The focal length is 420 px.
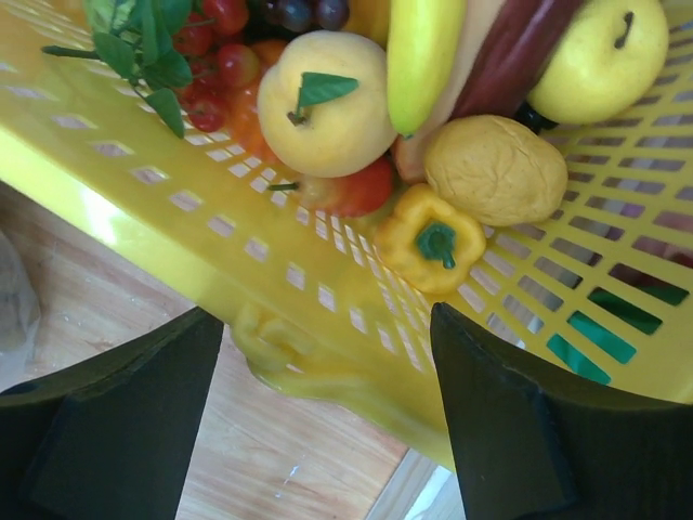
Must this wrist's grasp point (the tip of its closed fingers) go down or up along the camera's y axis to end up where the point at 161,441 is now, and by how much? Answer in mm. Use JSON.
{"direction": "down", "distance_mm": 25}

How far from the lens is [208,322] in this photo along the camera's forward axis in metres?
0.133

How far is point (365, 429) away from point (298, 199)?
0.265 metres

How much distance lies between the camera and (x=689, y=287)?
0.164 metres

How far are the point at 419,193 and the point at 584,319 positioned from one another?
11.3cm

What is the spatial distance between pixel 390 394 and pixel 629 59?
21.7 centimetres

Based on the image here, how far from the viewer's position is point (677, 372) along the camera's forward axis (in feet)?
0.482

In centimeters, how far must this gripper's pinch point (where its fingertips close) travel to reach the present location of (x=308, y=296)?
1.0

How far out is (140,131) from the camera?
6.84 inches

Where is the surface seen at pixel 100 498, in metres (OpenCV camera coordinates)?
(-0.045, 0.044, 0.077)

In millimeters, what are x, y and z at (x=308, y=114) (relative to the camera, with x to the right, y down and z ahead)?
(-16, -66, 195)

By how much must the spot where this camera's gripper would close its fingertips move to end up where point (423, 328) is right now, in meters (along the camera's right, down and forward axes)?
(0.047, 0.017, 0.065)

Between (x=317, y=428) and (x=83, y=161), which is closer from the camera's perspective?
(x=83, y=161)

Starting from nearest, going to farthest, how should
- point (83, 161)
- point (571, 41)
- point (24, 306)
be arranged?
point (83, 161), point (571, 41), point (24, 306)

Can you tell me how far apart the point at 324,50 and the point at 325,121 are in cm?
3.1

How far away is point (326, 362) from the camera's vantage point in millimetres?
130

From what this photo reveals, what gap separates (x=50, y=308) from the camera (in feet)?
1.173

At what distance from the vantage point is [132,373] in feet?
0.283

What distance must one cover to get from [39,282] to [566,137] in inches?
16.75

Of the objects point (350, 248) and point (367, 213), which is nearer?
point (350, 248)

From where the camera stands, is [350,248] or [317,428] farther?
[317,428]

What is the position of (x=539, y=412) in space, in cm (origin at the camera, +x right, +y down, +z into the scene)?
(3.2, 2.5, 6.8)

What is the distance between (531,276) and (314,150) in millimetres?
138

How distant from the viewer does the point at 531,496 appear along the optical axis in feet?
0.239

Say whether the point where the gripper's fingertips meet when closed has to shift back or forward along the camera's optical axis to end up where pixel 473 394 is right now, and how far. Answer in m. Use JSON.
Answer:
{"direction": "back", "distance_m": 0.047}

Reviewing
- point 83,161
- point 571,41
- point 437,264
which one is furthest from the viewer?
point 437,264

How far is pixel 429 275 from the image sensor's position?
0.882 ft
